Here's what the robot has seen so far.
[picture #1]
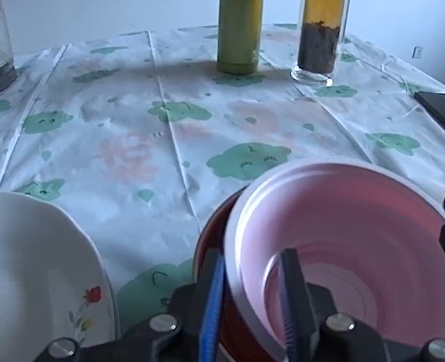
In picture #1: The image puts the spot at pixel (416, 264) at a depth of 144 mm.
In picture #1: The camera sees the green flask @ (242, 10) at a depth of 386 mm.
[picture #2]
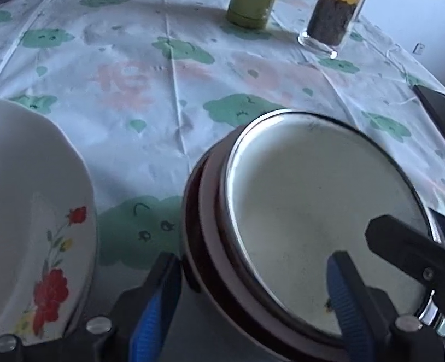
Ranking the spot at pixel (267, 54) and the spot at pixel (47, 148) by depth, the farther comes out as the spot at pixel (267, 54).
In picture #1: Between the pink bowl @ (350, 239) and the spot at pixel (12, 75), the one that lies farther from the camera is the spot at pixel (12, 75).
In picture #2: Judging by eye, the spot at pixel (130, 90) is 263 mm from the camera.
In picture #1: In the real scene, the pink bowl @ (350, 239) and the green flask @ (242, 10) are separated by 335 mm, point to point.
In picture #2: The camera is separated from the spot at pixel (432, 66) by 2198 mm.
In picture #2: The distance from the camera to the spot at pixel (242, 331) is 97 mm.
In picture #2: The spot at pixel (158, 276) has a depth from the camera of 100 mm.
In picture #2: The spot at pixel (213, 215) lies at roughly 111 mm from the camera.
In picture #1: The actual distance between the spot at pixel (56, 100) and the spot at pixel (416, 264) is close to 407 mm.
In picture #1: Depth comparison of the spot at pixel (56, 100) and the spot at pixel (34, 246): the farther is the spot at pixel (56, 100).
